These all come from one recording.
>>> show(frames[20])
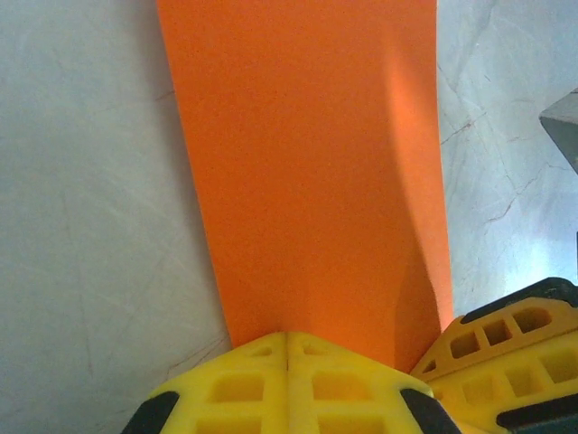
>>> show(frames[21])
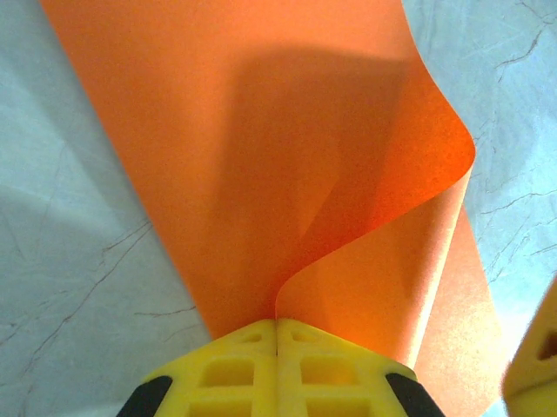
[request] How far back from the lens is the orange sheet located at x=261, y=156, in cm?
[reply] 9.0 cm
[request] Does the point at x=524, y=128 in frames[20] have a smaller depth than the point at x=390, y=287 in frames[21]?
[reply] no
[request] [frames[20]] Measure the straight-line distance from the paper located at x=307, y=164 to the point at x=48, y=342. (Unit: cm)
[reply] 6.8 cm
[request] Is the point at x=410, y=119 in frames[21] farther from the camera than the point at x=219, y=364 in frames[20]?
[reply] yes
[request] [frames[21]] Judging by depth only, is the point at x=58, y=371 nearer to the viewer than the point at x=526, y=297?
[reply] yes
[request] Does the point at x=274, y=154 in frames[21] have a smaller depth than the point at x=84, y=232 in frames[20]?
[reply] no
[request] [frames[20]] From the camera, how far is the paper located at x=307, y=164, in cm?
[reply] 9.4 cm
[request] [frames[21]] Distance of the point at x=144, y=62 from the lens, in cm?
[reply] 7.8 cm
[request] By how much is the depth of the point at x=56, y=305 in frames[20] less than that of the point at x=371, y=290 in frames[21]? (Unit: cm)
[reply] 4.0 cm
